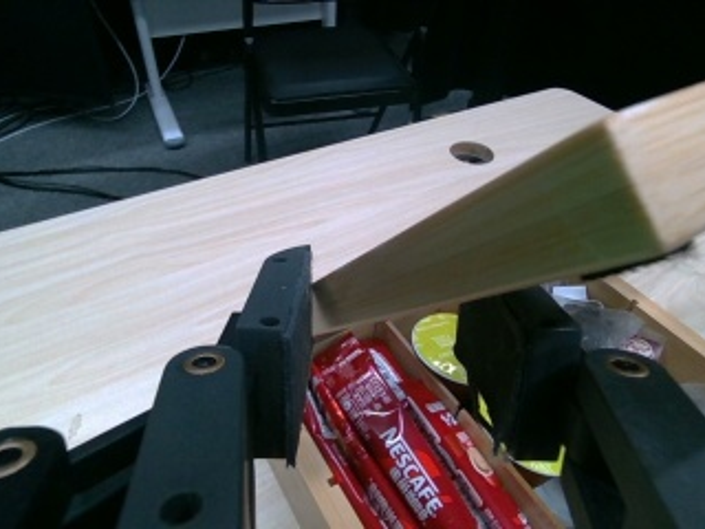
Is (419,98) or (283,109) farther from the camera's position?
(419,98)

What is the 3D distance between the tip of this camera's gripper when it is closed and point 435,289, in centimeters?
4.5

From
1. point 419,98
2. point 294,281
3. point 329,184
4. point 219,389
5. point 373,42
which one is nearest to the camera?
point 219,389

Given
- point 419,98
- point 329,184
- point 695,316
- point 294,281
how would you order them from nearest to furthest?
point 294,281 < point 695,316 < point 329,184 < point 419,98

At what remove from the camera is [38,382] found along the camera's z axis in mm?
306

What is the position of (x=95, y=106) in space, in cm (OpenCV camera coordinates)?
(-100.9, -62.0, 186.0)

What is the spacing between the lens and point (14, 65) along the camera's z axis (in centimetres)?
166.4

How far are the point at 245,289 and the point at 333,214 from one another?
0.12 meters

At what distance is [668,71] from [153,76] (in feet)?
5.47

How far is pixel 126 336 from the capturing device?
1.104ft

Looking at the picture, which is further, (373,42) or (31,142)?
(31,142)

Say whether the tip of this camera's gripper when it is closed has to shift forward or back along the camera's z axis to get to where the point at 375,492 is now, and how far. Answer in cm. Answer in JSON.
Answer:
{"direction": "forward", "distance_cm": 9.0}

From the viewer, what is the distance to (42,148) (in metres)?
1.64

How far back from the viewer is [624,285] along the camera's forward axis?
294mm

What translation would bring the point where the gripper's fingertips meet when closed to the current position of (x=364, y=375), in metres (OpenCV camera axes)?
(-0.003, 0.046, 0.118)

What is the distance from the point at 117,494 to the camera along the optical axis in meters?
0.06

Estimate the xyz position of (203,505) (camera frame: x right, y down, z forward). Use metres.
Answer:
(-0.015, 0.024, 0.047)

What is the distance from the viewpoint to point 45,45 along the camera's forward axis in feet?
5.21

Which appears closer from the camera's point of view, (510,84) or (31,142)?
(510,84)

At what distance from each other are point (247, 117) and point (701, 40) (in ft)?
3.45

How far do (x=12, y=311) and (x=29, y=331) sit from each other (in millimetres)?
27

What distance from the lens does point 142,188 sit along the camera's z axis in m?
1.51

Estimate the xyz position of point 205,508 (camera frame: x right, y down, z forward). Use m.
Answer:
(-0.015, 0.024, 0.047)

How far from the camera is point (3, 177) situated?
1494 millimetres

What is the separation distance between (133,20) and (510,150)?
6.121 feet

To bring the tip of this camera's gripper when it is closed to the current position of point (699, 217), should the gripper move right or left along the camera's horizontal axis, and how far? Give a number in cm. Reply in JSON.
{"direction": "right", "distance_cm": 2.1}

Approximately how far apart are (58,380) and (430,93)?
1.69 m
